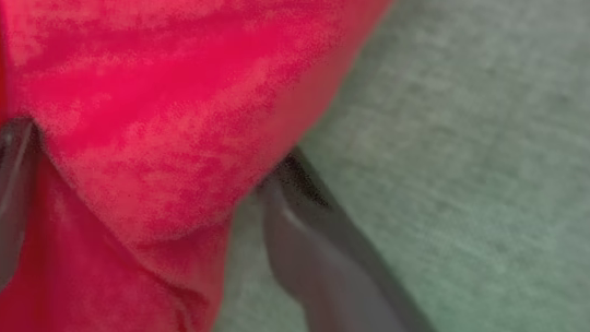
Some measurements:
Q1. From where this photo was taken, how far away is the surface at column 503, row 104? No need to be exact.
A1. 9 centimeters

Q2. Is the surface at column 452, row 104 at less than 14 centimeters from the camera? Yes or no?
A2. Yes

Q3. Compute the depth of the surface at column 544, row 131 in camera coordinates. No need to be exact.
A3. 9 centimeters

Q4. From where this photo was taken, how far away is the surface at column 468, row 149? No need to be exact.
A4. 9 centimeters

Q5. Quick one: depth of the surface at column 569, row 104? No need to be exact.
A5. 9 centimeters

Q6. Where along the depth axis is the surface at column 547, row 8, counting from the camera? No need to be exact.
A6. 9 centimeters

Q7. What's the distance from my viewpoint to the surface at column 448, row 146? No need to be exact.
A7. 10 centimeters

